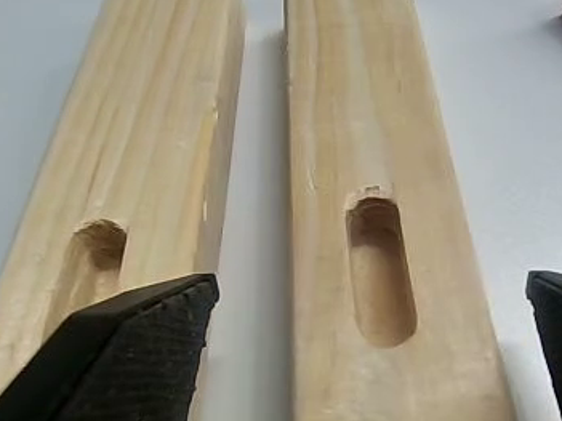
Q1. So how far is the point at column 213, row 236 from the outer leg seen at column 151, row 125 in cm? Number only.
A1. 3.3

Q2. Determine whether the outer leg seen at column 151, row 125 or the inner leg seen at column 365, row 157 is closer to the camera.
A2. inner leg

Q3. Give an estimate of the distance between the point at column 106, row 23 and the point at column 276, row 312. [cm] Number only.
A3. 10.2

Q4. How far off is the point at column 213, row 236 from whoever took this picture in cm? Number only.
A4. 11.9

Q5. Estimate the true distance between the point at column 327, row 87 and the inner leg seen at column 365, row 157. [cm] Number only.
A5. 2.5

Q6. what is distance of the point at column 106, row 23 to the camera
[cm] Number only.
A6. 15.7

